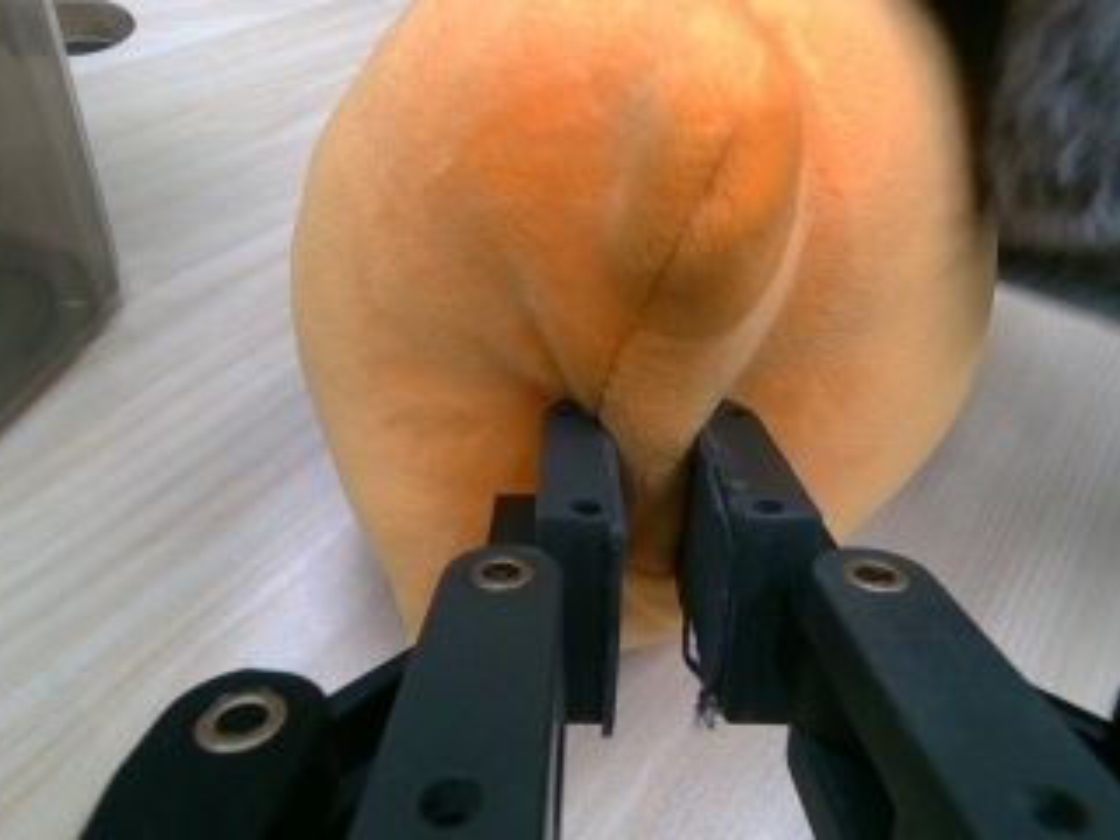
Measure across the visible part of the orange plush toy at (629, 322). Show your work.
True span ≈ 11.9 cm
Endpoints: (295, 322), (985, 322)
Span in pixels = 985 - 295 = 690 px
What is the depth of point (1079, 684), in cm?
17.0
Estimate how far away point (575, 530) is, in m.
0.078
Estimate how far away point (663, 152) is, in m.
0.079
